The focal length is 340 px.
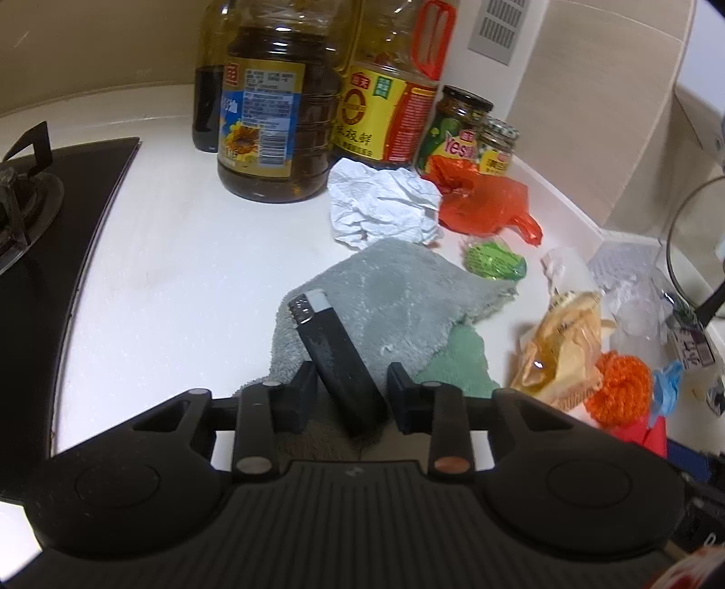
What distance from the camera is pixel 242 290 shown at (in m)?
0.21

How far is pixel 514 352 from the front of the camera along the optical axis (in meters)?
0.22

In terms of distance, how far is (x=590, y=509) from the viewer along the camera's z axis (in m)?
0.04

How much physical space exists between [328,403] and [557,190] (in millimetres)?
394

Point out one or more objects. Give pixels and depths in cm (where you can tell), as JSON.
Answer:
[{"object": "grey-green cloth", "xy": [399, 308], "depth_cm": 18.4}, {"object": "black lighter", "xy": [333, 358], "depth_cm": 16.4}, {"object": "green wrapper", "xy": [494, 261], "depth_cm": 25.3}, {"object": "black gas hob", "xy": [50, 218]}, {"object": "red plastic bag", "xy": [487, 202], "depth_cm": 30.0}]

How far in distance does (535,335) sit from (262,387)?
0.17 m

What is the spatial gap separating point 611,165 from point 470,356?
0.31 metres

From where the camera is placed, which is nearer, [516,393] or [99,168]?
[516,393]

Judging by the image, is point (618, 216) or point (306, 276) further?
point (618, 216)

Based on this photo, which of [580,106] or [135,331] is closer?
[135,331]

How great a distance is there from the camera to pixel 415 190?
22.9cm

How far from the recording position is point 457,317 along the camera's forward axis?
0.562ft

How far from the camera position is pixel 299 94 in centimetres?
22.3

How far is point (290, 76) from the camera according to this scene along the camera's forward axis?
0.691 feet

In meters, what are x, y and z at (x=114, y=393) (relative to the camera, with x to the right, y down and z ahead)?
(-0.124, 0.055, 0.137)

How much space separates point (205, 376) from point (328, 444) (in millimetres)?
73

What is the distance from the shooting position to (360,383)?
159 mm

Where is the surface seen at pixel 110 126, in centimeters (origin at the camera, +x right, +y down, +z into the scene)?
(-35.2, -23.3, 35.5)
